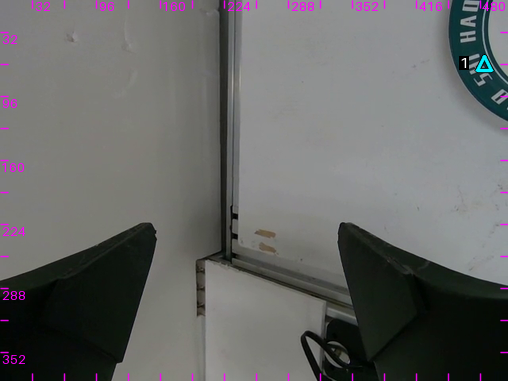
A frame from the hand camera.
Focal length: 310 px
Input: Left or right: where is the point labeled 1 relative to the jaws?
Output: right
